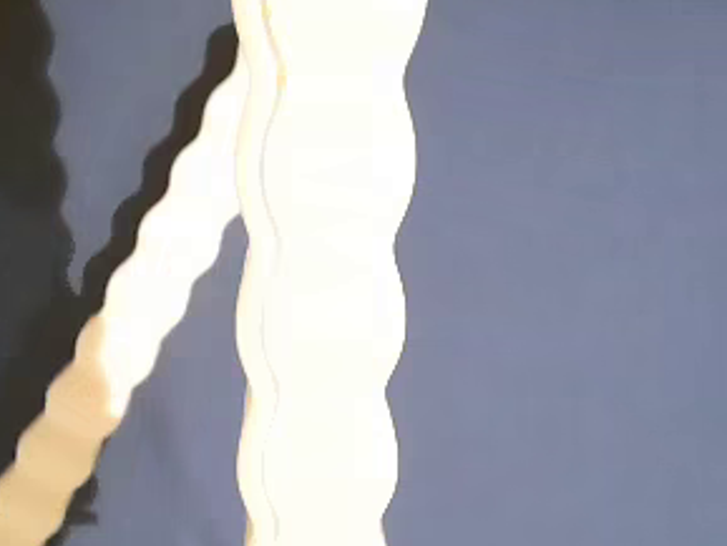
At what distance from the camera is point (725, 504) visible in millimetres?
200

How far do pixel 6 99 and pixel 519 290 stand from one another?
0.076 m

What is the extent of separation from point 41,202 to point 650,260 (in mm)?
85

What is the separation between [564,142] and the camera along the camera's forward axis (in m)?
0.190

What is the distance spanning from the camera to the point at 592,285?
194 millimetres

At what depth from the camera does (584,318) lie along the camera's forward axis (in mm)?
195

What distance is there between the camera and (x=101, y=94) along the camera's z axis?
18.0 cm

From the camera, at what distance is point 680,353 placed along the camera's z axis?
0.196 m

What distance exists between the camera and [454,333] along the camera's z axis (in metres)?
0.194

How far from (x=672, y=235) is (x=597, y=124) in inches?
0.76

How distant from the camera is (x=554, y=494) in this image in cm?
19.9

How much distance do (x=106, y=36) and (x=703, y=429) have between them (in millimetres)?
102

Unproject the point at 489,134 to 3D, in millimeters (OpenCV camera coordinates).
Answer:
(17, -19, 190)

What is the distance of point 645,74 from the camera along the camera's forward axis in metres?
0.189

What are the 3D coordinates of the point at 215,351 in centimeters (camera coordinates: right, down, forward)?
(-2.0, 1.1, 18.8)

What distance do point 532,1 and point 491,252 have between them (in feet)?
0.117

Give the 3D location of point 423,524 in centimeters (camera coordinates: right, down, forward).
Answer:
(0.9, 3.6, 19.8)
